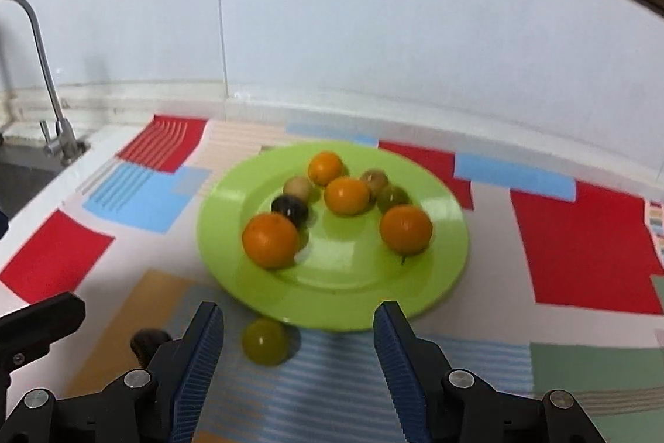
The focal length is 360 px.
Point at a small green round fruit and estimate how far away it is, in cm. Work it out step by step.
Pixel: (264, 341)
Opposite edges: (241, 340), (290, 343)
Apparent size = sqrt((290 - 241)^2 + (343 - 340)^2) = 49 px
Physical size ≈ 2.9 cm
Depth = focal length * physical size / apparent size = 360 * 2.9 / 49 = 21.3 cm
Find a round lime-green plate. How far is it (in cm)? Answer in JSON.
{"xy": [446, 272], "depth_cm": 23.6}
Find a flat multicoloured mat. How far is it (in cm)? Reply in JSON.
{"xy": [586, 255], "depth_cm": 26.2}
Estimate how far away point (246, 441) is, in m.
0.167
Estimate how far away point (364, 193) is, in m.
0.293
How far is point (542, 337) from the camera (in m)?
0.206
